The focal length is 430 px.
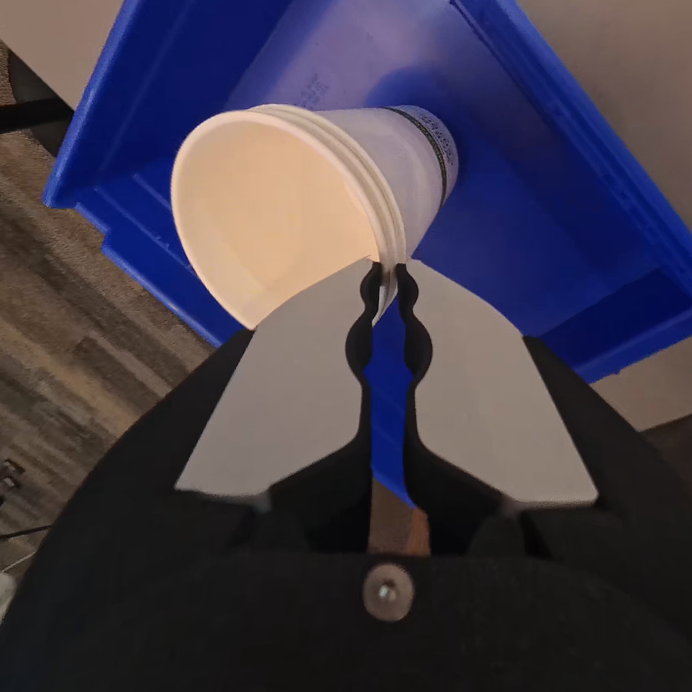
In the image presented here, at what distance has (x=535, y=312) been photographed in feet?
0.946

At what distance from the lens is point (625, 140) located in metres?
0.211

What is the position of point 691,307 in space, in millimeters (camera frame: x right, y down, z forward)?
(188, -21, 211)

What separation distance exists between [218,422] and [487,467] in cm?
4.5

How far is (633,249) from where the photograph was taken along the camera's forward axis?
241 mm

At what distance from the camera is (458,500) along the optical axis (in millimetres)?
71

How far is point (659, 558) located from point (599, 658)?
0.061 feet

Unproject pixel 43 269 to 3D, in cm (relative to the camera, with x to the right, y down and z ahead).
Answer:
(-101.8, -27.8, 158.0)

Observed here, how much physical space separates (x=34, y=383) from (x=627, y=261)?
7.640ft

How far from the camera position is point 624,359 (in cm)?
23.8

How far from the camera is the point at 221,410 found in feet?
0.264

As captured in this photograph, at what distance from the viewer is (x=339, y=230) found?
144 mm

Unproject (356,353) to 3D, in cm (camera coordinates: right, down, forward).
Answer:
(0.3, 0.1, 9.8)

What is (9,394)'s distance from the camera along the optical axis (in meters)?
2.147

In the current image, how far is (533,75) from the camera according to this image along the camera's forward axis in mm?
152

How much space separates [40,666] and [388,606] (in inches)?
1.48
